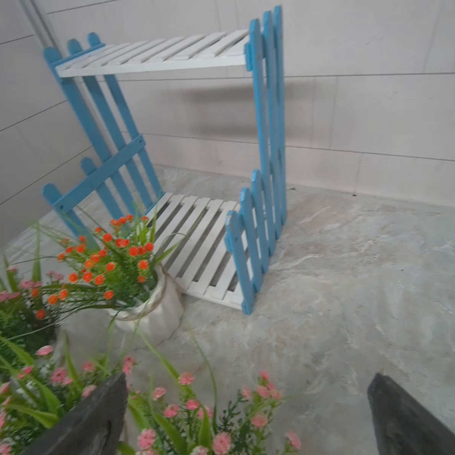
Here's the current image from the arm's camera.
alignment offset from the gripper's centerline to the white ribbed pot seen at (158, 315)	11.9 cm left, 14.2 cm down
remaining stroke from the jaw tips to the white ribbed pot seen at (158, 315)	19.3 cm
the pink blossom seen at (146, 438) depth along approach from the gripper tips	2.8 cm
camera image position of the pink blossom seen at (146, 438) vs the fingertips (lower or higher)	lower
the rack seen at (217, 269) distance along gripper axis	30.4 cm
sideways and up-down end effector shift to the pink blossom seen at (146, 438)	6.4 cm left, 8.6 cm down
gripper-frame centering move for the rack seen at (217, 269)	5.6 cm left, 14.7 cm down
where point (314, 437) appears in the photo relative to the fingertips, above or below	below
